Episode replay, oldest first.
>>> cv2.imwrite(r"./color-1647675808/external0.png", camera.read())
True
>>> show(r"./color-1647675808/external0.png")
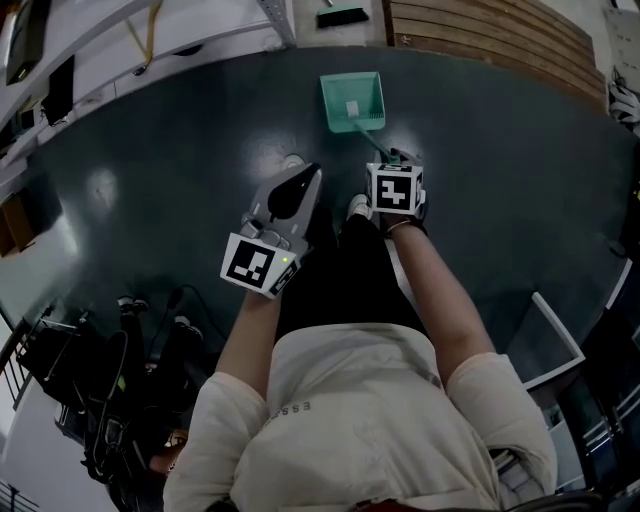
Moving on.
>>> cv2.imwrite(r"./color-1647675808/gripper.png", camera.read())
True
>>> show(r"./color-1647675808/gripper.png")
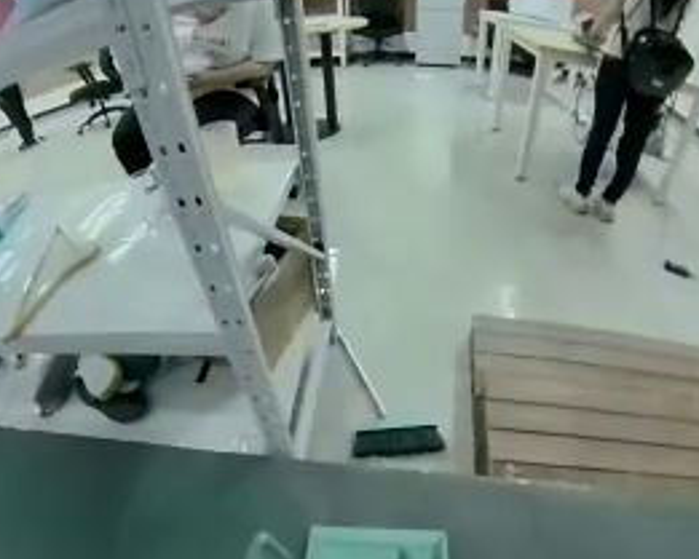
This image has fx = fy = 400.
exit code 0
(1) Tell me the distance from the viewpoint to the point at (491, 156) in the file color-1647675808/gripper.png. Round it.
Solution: ~2.69 meters
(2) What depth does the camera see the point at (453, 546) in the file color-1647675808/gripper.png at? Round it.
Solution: ~0.57 meters
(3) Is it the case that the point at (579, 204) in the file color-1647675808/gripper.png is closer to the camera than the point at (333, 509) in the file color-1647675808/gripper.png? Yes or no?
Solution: no
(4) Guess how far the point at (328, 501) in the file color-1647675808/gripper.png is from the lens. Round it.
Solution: ~0.64 meters
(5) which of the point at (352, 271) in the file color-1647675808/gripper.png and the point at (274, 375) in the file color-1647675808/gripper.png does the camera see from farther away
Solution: the point at (352, 271) in the file color-1647675808/gripper.png
